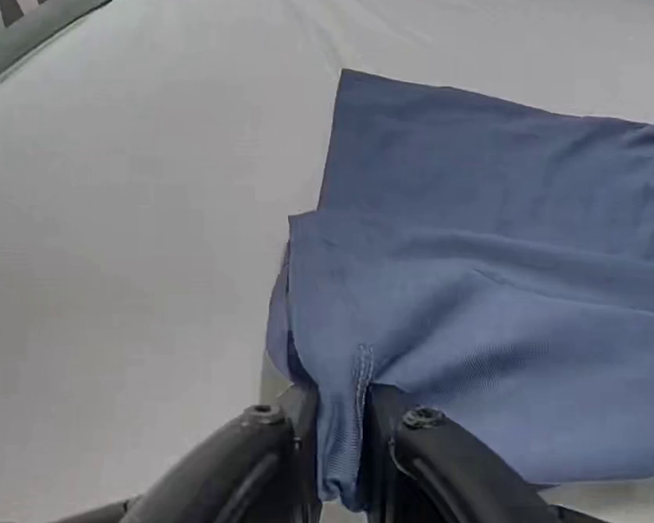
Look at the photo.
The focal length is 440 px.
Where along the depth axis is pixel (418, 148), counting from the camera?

Close to 0.287m.

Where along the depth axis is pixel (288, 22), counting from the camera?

Close to 0.434m.

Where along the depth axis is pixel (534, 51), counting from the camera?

Close to 0.430m.

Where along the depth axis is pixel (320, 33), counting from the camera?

Close to 0.419m.

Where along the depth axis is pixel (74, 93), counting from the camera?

Close to 0.341m.

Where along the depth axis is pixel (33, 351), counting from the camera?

Close to 0.202m.

